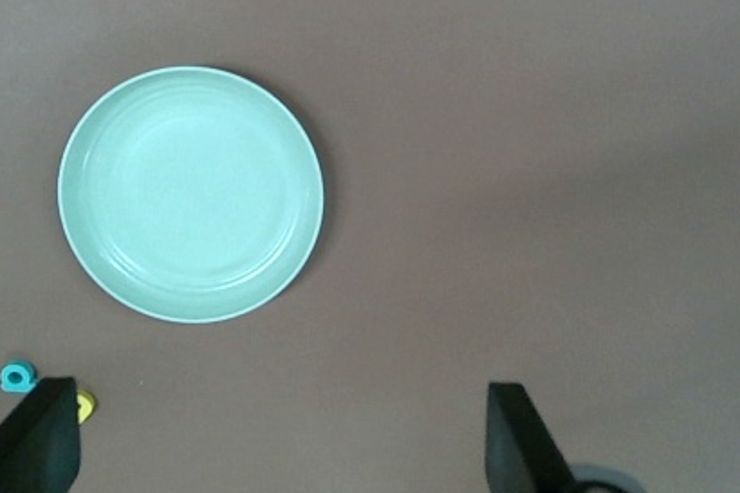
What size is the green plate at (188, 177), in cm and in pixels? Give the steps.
Actual span ≈ 19.9 cm
Edge pixels: (58, 195), (322, 195)
Span in pixels = 322 - 58 = 264 px
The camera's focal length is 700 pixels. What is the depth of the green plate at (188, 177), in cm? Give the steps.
Distance from the camera = focal length × actual span / span in pixels = 700 × 19.9 / 264 = 52.8 cm
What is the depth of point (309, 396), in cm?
58.3
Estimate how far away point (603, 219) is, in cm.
55.9
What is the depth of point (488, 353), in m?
0.578
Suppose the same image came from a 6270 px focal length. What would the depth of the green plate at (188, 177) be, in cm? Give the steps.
Distance from the camera = focal length × actual span / span in pixels = 6270 × 19.9 / 264 = 472.6 cm
